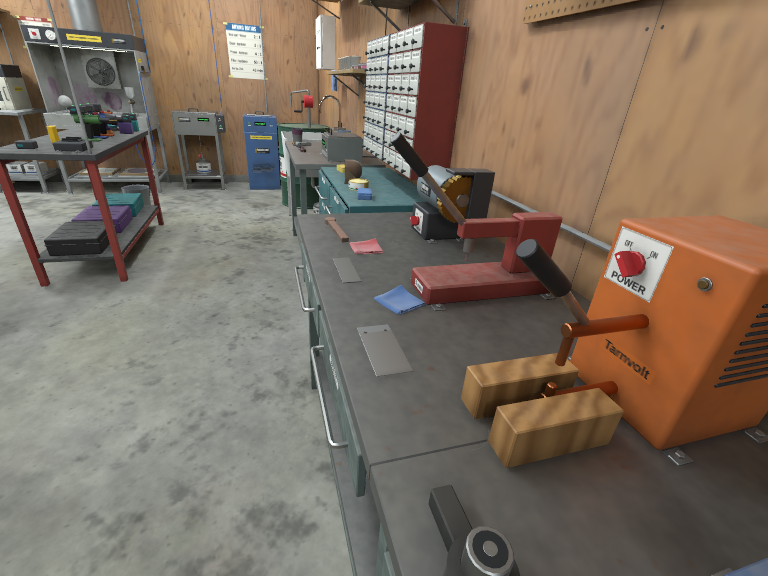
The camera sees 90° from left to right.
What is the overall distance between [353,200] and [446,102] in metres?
0.559

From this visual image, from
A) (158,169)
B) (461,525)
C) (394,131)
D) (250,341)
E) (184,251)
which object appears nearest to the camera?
(461,525)

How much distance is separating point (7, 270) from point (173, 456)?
235.3 cm

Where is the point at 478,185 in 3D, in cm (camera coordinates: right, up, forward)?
(29.0, 31.5, 117.4)

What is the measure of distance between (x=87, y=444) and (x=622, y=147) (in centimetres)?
204.3

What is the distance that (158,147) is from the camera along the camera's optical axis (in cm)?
497.5

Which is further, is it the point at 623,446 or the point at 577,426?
the point at 623,446

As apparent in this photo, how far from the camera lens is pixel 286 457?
1.501 m

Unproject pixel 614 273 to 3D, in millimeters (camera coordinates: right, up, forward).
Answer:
(371, 23, 615)

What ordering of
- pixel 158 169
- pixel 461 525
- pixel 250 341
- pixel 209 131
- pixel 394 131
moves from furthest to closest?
1. pixel 158 169
2. pixel 209 131
3. pixel 250 341
4. pixel 394 131
5. pixel 461 525

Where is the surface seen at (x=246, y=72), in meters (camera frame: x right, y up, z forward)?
(-1.750, 2.742, 4.866)

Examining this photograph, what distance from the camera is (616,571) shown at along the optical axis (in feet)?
1.383

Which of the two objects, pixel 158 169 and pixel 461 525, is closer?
pixel 461 525

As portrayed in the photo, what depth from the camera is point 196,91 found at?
15.791ft

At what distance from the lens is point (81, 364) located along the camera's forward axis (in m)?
1.896

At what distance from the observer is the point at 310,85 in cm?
513.4

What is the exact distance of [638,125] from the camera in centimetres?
83.7

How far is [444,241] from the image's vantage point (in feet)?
4.343

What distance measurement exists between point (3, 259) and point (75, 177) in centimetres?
200.7

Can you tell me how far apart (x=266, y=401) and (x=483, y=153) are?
1.410 metres

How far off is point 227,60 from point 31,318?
155.08 inches

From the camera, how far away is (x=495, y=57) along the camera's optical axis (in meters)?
1.317
